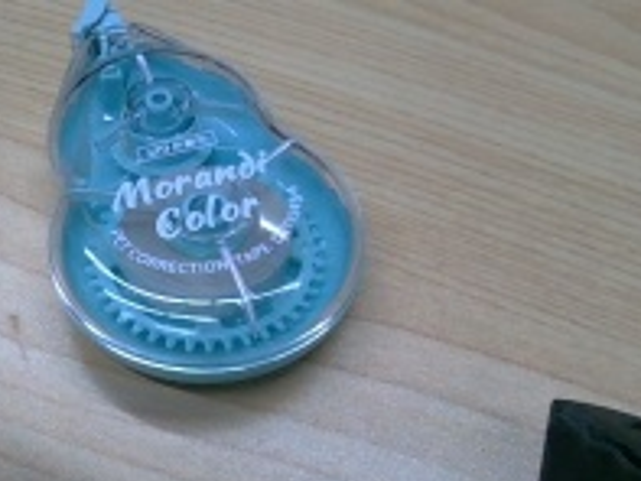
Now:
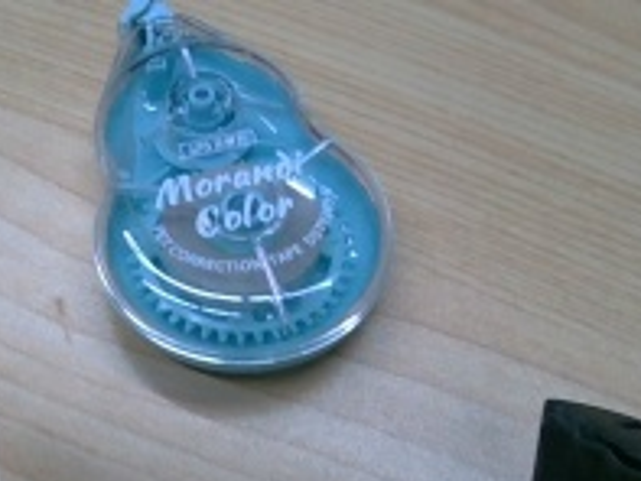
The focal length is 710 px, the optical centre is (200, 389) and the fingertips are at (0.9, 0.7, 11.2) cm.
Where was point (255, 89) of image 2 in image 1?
[214, 94]
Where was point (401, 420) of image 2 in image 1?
[384, 428]
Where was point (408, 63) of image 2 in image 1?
[369, 70]
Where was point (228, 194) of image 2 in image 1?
[189, 195]
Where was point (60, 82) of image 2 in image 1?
[12, 98]
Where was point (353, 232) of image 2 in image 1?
[322, 234]
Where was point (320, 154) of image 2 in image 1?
[284, 154]
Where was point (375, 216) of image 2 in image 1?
[345, 216]
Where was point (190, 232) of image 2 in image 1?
[150, 236]
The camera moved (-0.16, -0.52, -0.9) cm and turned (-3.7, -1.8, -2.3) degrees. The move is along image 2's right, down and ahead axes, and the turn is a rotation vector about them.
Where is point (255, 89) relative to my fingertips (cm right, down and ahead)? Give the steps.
Same point in image 1: (214, 94)
Lens distortion: small
With the camera's turn undone = (214, 94) rotated by (3.7, 1.8, 2.3) degrees = (250, 40)
Parallax in y = 40 - 89 = -49 px
Pixels from centre = 40 - 389 = -349 px
Depth = (focal length · move down - pixels from centre · move ahead) / parallax = (710 · (-0.52) - (-349) · (-0.9)) / (-49) = (-369.2 - 314.1) / (-49) = -683.3 / (-49) = 13.9 cm
Right of the camera = (x - centre x) · depth / focal length = (255 - 200) · 13.9 / 710 = 1.1 cm
Down from the camera = (y - centre y) · depth / focal length = (89 - 389) · 13.9 / 710 = -5.9 cm
From the fingertips = (right, down, depth) - fingertips = (1.1, -5.9, 13.9) - (0.9, 0.7, 11.2) = (0.2, -6.6, 2.7) cm
Between the fingers? no
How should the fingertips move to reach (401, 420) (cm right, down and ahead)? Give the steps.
Same point in image 1: (384, 428)
Lens distortion: small
With the camera's turn undone = (384, 428) rotated by (3.7, 1.8, 2.3) degrees = (407, 390)
Parallax in y = 390 - 420 = -30 px
Pixels from centre = 390 - 389 = 1 px
Depth = (focal length · move down - pixels from centre · move ahead) / parallax = (710 · (-0.52) - 1 · (-0.9)) / (-30) = (-369.2 - (-0.9)) / (-30) = -368.3 / (-30) = 12.3 cm
Right of the camera = (x - centre x) · depth / focal length = (401 - 200) · 12.3 / 710 = 3.5 cm
Down from the camera = (y - centre y) · depth / focal length = (420 - 389) · 12.3 / 710 = 0.5 cm
From the fingertips = (right, down, depth) - fingertips = (3.5, 0.5, 12.3) - (0.9, 0.7, 11.2) = (2.6, -0.2, 1.1) cm
Between the fingers? maybe
